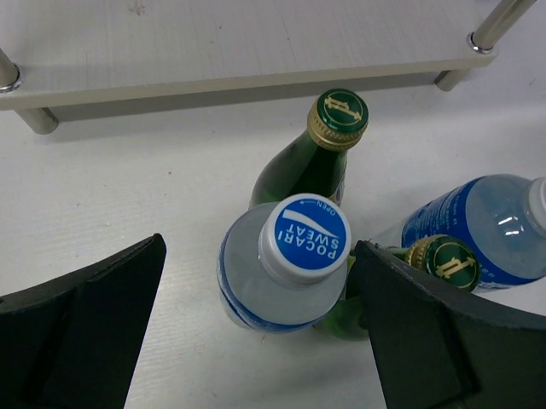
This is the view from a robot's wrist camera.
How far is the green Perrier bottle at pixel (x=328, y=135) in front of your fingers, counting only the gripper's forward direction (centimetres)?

5 centimetres.

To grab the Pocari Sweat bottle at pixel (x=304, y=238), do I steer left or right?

Right.

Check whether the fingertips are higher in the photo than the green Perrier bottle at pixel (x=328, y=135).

No.

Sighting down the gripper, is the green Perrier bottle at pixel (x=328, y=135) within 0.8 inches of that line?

No.

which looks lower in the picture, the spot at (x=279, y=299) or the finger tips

The spot at (x=279, y=299).

